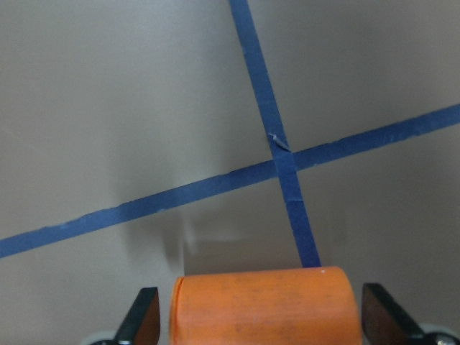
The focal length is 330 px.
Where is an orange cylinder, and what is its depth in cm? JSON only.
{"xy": [302, 305], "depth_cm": 14.3}
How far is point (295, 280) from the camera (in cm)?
15.2
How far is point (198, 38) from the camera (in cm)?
18.1
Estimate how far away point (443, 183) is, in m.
0.18
